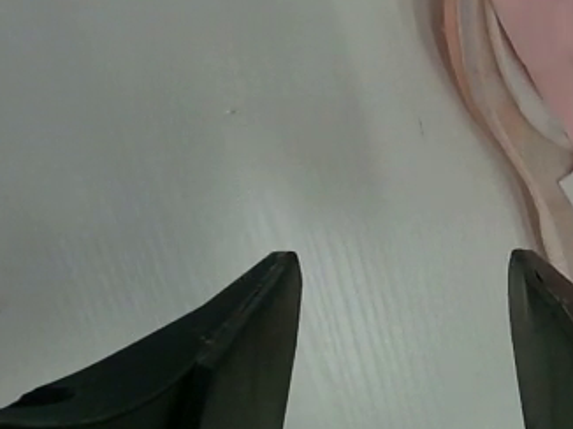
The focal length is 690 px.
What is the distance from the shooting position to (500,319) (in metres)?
0.31

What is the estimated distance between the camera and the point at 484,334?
12.20 inches

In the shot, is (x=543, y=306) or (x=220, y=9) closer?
(x=543, y=306)

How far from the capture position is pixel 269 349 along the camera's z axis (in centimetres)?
12.2

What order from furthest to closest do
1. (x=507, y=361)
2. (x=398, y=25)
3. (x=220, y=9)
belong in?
(x=507, y=361) > (x=398, y=25) > (x=220, y=9)

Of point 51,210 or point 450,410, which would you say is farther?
point 450,410

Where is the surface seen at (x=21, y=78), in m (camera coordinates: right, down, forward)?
(-0.082, -0.043, 0.229)

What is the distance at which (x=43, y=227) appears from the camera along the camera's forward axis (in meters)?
0.23

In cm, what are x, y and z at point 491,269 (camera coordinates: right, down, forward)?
(9.5, 2.6, 31.1)

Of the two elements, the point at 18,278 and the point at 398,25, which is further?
the point at 398,25

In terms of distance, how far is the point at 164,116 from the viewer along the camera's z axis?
0.25 m

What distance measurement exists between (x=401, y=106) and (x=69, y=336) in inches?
6.11

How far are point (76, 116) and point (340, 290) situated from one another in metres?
0.12

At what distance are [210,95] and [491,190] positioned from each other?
0.14 m

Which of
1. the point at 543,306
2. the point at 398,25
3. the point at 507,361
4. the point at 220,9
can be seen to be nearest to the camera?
the point at 543,306

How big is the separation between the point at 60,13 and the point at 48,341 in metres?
0.11

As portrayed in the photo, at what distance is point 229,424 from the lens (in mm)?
96

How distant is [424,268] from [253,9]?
12.9 cm

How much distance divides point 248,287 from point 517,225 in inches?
8.92

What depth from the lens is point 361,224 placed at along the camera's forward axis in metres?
0.28

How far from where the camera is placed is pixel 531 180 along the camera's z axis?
311 mm

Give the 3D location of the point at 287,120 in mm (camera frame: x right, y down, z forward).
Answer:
(1, -36, 267)

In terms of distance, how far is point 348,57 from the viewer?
0.28m
